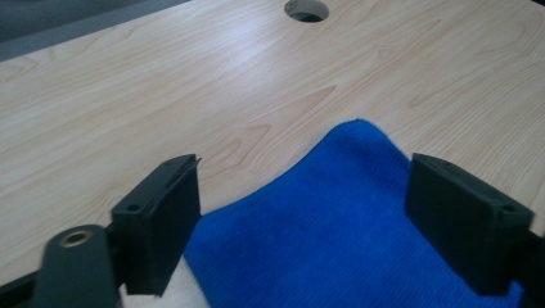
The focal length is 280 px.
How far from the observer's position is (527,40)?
0.296 metres

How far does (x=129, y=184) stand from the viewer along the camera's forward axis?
0.179 meters

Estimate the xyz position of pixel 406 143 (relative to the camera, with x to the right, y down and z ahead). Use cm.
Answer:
(10.1, -0.8, 21.0)

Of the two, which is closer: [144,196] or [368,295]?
[144,196]

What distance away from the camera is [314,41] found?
273mm

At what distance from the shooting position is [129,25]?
0.892 feet

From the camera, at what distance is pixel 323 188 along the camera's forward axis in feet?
0.600

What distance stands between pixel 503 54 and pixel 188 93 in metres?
0.309

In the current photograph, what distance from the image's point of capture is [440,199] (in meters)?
0.082

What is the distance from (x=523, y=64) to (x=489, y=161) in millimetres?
144

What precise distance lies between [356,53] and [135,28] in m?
0.215

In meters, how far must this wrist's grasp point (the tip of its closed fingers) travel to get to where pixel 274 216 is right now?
0.064

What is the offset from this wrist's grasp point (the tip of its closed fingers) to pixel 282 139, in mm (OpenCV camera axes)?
(-3, -18, 92)

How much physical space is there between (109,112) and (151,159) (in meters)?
0.058

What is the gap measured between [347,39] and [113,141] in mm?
231

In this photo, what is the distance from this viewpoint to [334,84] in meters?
0.241

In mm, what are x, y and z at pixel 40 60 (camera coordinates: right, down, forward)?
(-199, -80, 237)

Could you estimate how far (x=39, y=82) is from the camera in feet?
0.733

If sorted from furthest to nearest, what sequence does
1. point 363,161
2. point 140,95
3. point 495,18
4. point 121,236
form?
1. point 495,18
2. point 140,95
3. point 363,161
4. point 121,236

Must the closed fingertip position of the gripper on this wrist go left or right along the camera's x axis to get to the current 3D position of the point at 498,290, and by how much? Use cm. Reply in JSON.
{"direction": "right", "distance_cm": 4.5}

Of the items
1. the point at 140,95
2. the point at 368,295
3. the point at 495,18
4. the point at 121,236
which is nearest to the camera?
the point at 121,236

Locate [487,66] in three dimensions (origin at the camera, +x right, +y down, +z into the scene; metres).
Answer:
(0.208, -0.085, 0.268)

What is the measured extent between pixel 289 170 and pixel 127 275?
0.132 m

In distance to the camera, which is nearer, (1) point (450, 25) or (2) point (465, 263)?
(2) point (465, 263)

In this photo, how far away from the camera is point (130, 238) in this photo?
0.210 ft

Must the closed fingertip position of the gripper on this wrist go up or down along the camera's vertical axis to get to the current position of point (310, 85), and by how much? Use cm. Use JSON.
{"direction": "up", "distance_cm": 6.6}

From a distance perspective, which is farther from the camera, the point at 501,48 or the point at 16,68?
the point at 501,48
